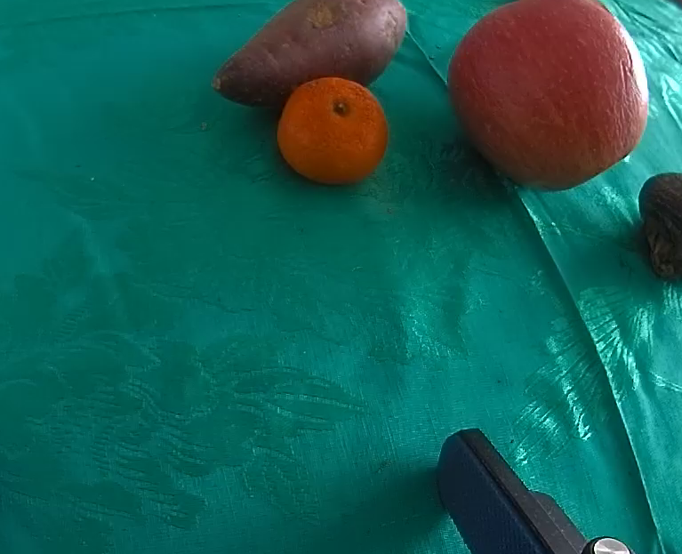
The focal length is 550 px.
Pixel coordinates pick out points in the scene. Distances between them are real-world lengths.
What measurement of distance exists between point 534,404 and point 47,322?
125 millimetres

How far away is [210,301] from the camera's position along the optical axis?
0.133m

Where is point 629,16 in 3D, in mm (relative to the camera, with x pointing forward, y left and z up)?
(351, -238, 194)

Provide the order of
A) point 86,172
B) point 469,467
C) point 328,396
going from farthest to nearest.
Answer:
point 86,172 → point 328,396 → point 469,467

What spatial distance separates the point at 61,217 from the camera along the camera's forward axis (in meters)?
0.139

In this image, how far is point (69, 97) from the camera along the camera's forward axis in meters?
0.171

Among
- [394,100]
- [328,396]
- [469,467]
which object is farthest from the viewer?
[394,100]

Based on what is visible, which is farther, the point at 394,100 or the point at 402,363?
the point at 394,100

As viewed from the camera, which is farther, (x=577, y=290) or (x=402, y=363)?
(x=577, y=290)

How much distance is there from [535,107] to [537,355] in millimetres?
69

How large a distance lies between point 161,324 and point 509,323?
9.3cm

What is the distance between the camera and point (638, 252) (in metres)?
0.180

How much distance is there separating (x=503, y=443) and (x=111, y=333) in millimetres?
99

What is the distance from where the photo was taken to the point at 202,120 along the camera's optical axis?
0.174 metres

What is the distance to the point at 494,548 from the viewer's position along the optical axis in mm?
89

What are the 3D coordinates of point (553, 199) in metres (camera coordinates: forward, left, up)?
(0.186, -0.077, 0.027)

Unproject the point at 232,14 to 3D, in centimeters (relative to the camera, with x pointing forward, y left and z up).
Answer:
(22.4, 4.4, 11.8)

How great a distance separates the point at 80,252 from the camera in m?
0.133

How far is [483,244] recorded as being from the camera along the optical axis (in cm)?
16.4

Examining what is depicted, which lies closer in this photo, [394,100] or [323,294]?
[323,294]

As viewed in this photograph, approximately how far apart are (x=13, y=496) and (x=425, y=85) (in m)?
0.200

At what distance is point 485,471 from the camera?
0.321 feet
